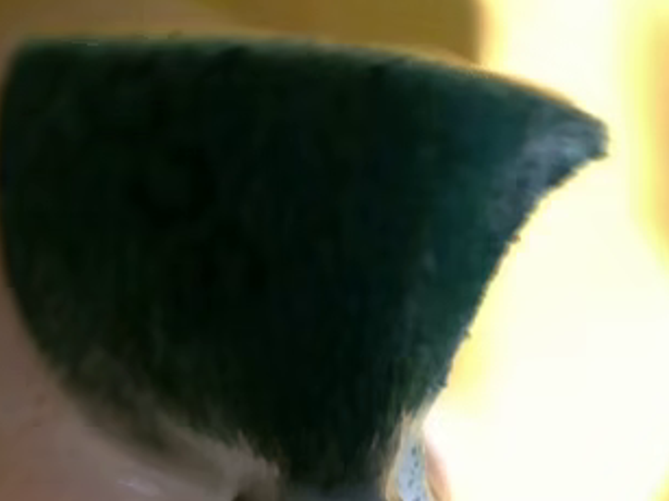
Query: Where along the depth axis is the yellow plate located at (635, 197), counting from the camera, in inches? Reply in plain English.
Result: The distance from the camera to the yellow plate located at (635, 197) is 5.2 inches.
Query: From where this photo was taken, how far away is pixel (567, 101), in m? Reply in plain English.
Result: Looking through the camera, pixel (567, 101) is about 0.123 metres away.
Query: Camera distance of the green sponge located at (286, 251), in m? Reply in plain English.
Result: The estimated depth of the green sponge located at (286, 251) from the camera is 0.084 metres.
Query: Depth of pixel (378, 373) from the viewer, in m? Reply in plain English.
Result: Relative to the camera, pixel (378, 373) sits at a depth of 0.084 metres.
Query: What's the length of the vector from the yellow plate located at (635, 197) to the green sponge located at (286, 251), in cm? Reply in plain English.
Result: The distance from the yellow plate located at (635, 197) to the green sponge located at (286, 251) is 7.9 centimetres.
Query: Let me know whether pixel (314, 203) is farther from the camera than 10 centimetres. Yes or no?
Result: no
